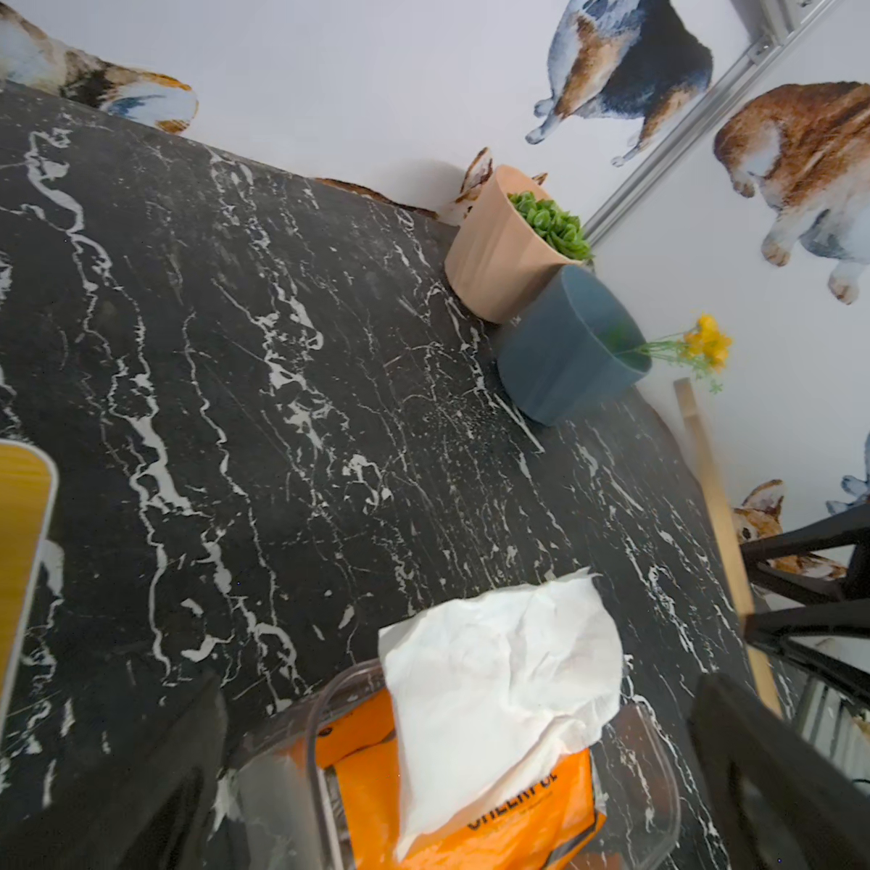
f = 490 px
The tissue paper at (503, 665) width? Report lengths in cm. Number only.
8.1
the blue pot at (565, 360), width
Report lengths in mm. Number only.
163
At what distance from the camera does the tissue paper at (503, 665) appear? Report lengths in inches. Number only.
8.3
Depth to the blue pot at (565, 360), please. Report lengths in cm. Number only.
47.4
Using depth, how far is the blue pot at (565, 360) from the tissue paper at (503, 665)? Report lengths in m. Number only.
0.316
